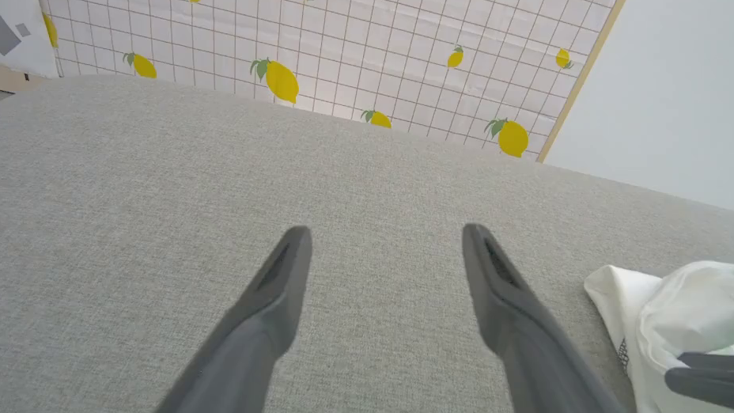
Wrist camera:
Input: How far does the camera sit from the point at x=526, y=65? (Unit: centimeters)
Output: 87.2
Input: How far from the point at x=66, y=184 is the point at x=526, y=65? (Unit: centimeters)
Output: 88.9
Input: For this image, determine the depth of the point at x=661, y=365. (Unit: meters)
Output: 0.190
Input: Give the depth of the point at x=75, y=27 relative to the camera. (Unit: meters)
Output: 0.912
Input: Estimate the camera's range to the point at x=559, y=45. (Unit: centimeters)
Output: 84.3
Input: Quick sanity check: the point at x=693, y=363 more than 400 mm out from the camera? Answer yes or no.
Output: no
